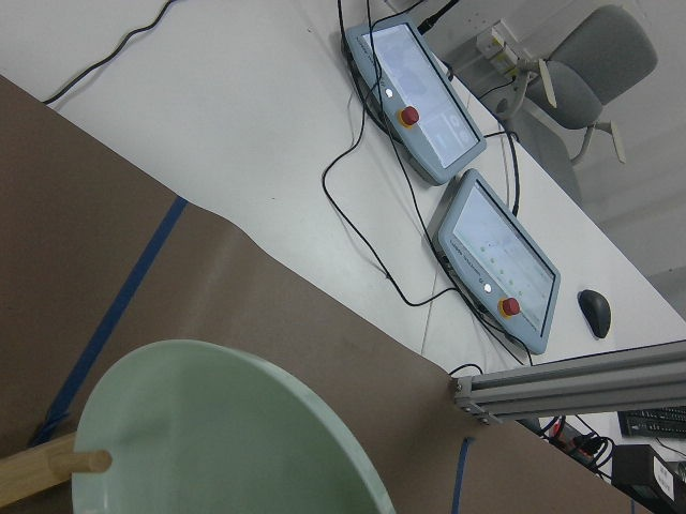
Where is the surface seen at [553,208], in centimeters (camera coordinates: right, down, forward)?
(47.8, -11.8, 113.5)

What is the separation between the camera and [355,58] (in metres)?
0.785

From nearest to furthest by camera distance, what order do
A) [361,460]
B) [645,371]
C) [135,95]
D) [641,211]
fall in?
1. [361,460]
2. [645,371]
3. [135,95]
4. [641,211]

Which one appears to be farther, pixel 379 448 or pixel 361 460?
pixel 379 448

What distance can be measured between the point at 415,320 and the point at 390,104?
0.348 m

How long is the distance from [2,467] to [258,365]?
6.05 inches

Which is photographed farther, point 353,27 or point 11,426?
point 353,27

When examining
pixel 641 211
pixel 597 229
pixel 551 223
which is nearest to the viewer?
pixel 551 223

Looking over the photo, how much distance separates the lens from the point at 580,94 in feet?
6.361

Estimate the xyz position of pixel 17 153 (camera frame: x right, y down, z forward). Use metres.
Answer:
(-0.236, -0.077, 0.359)

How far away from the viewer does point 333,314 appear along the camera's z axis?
0.498 meters

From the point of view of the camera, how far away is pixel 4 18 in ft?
1.580

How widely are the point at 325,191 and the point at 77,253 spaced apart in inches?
15.01

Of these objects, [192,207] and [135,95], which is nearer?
[192,207]

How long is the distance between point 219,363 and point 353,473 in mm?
72

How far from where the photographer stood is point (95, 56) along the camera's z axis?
0.534m

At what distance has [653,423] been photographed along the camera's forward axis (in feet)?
3.548

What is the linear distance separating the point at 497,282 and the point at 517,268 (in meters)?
0.079

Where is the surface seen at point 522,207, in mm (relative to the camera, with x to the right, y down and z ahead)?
(373, -110, 1039)

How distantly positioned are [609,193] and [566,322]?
5.777 feet

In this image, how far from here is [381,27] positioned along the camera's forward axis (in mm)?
856

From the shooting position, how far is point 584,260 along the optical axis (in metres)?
1.156

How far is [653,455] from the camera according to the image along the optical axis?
93.0 centimetres
